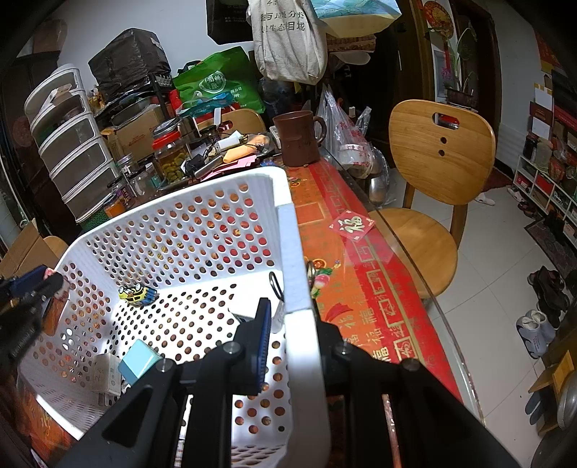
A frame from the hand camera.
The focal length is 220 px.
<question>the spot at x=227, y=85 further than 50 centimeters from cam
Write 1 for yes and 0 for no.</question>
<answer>1</answer>
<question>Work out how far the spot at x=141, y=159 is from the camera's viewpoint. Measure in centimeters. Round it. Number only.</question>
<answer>84</answer>
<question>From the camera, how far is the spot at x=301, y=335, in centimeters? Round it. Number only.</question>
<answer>7</answer>
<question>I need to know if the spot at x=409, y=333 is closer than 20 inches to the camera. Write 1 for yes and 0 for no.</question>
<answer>1</answer>
